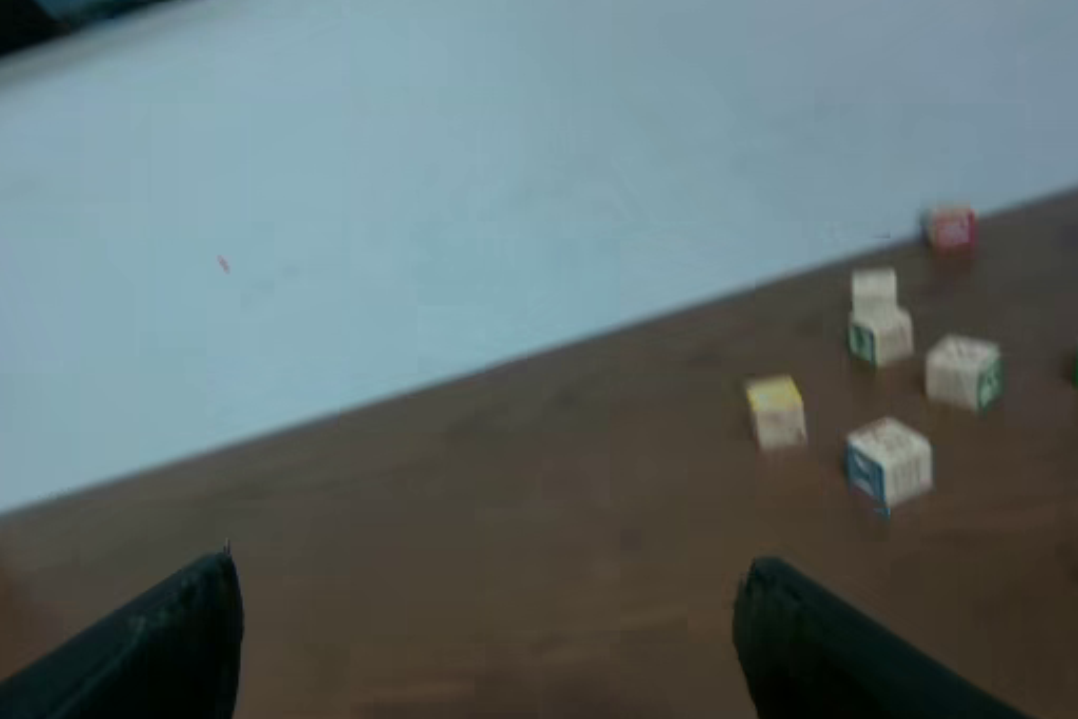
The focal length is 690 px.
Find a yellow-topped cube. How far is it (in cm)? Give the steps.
Position in the image: (773, 393)
Edges: (770, 378), (784, 445)
Apparent size = sqrt((784 - 770)^2 + (445 - 378)^2) = 68 px
Physical size: about 4.4 cm
Distance = focal length * physical size / apparent size = 690 * 4.4 / 68 = 44.6 cm
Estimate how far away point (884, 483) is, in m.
0.366
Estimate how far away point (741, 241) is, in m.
0.632
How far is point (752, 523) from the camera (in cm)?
39.2
